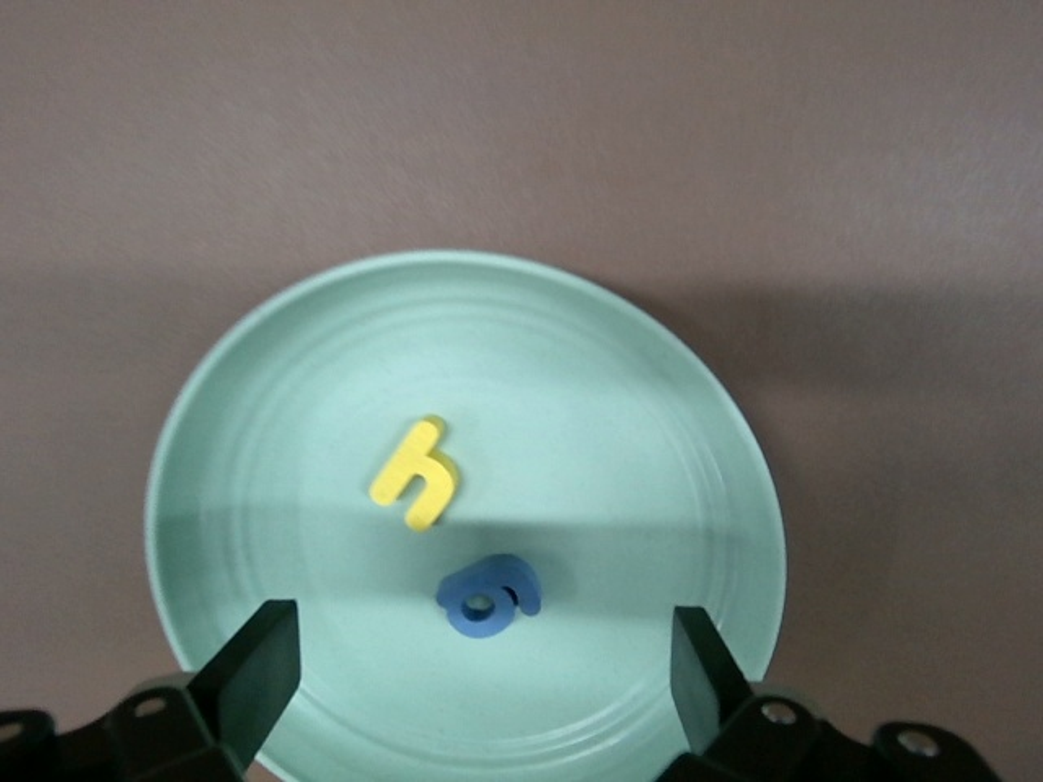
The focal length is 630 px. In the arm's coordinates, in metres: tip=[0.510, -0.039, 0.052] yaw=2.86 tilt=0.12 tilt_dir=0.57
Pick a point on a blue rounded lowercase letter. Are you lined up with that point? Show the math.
Blue rounded lowercase letter: at (486, 595)
Going straight down, the gripper lands at: (507, 556)
Error right in the picture: about -0.008 m
Error up in the picture: about -0.016 m
Picture right, in the arm's axes = (cos(yaw), sin(yaw)) = (cos(2.86), sin(2.86)) = (-0.961, 0.278)
Picture up, in the arm's axes = (-sin(yaw), cos(yaw)) = (-0.278, -0.961)
Move = error right * picture right + error up * picture up = -0.008 * (-0.961, 0.278) + (-0.016) * (-0.278, -0.961) = (0.012, 0.013) m
Goal = tip + move = (0.510, -0.039) + (0.012, 0.013) = (0.522, -0.026) m
Distance to move = sqrt(0.012^2 + 0.013^2) = 0.018 m
Lined up (within 0.02 m)? 0.018 < 0.02, so yes
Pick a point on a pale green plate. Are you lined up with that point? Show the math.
Pale green plate: at (587, 375)
Going straight down, the gripper lands at: (507, 556)
Error right in the picture: about 0.027 m
Error up in the picture: about 0.062 m
Picture right, in the arm's axes = (cos(yaw), sin(yaw)) = (cos(2.86), sin(2.86)) = (-0.961, 0.278)
Picture up, in the arm's axes = (-sin(yaw), cos(yaw)) = (-0.278, -0.961)
Move = error right * picture right + error up * picture up = 0.027 * (-0.961, 0.278) + 0.062 * (-0.278, -0.961) = (-0.043, -0.052) m
Goal = tip + move = (0.510, -0.039) + (-0.043, -0.052) = (0.467, -0.091) m
Distance to move = sqrt((-0.043)^2 + (-0.052)^2) = 0.067 m
Lined up (within 0.02 m)? 0.067 >= 0.02, so no
